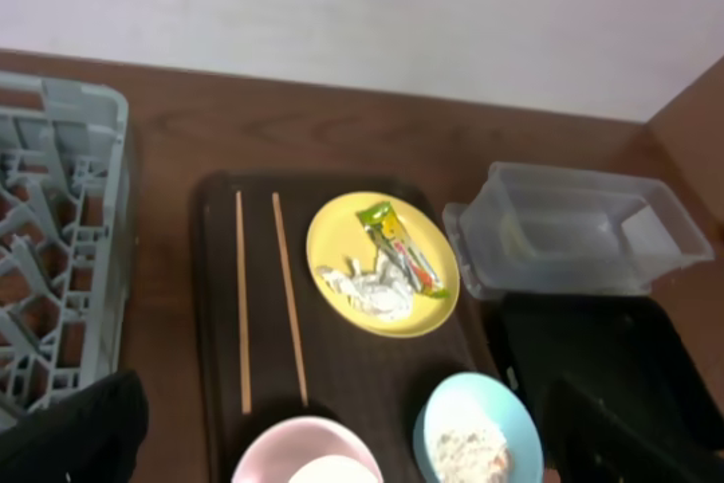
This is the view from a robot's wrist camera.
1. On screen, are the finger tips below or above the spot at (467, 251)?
below
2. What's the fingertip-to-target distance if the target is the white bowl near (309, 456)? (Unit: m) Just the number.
0.300
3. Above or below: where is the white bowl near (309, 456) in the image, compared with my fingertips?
below
